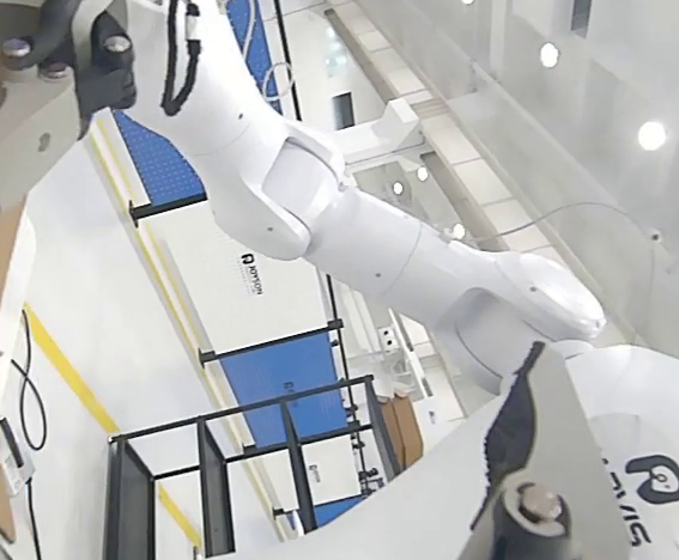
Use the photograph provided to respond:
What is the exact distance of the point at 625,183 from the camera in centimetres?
499.4

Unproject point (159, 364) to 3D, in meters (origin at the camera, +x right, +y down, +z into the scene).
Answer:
(-1.036, 0.488, 3.213)

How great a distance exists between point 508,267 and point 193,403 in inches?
135.58

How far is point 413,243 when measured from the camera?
1.940 feet

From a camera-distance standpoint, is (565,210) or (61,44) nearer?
(61,44)

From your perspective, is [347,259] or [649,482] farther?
[347,259]

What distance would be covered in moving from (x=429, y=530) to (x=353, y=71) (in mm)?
6613

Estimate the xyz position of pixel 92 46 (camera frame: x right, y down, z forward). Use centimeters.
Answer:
(-7.9, -7.6, 17.8)

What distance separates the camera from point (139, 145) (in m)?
3.116

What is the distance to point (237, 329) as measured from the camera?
3922 mm

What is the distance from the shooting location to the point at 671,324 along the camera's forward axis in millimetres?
4894

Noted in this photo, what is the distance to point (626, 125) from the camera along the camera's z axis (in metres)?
4.839

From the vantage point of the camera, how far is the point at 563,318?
1.840ft

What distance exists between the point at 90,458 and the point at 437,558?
6.290 feet

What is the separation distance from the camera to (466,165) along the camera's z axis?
6169mm

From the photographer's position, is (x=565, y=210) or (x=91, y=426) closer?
(x=91, y=426)

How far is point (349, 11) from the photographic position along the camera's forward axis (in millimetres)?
6656

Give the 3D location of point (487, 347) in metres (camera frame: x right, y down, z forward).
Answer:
(0.145, 0.067, 0.596)

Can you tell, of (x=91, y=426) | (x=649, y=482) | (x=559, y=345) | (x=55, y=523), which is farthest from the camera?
(x=91, y=426)

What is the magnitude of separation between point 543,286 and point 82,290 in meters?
2.164

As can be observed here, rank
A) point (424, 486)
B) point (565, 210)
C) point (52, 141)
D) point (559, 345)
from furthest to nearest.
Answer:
point (565, 210), point (559, 345), point (424, 486), point (52, 141)

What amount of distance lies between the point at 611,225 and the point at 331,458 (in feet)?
10.053

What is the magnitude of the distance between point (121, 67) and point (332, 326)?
3703 millimetres
